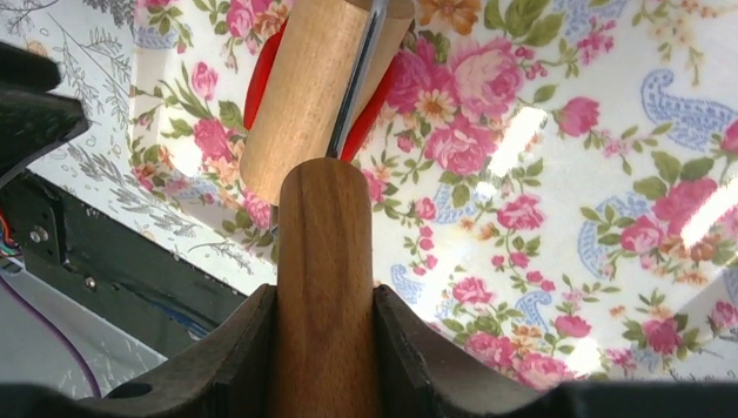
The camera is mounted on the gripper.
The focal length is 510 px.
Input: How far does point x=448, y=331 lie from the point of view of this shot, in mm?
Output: 287mm
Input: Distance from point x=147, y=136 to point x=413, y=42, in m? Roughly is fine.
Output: 0.17m
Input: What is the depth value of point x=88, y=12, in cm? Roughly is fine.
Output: 27cm
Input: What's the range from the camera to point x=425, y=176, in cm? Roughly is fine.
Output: 24cm
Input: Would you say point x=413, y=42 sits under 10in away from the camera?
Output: Yes
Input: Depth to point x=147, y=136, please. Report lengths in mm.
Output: 290mm
